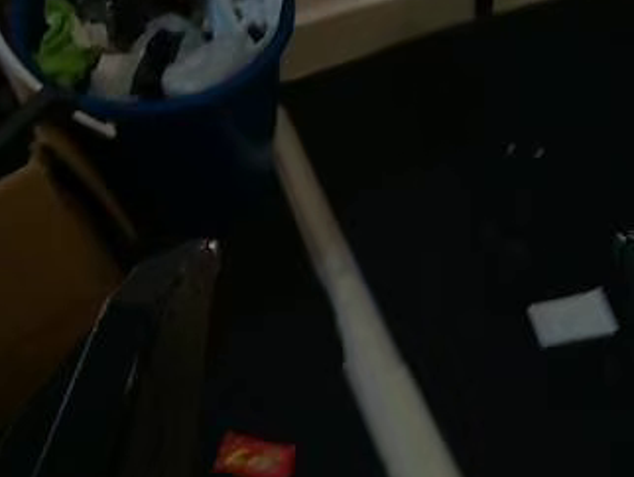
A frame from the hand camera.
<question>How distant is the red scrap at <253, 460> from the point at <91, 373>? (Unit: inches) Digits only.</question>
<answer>33.8</answer>
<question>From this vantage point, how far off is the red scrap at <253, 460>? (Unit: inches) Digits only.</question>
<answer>35.7</answer>
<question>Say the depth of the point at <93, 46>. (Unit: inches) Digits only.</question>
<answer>34.0</answer>
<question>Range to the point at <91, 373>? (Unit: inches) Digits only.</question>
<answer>3.1</answer>
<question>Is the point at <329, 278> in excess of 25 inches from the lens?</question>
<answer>yes</answer>
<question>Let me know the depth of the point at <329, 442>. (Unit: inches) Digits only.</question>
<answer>35.7</answer>
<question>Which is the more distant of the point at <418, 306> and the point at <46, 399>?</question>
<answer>point at <418, 306></answer>
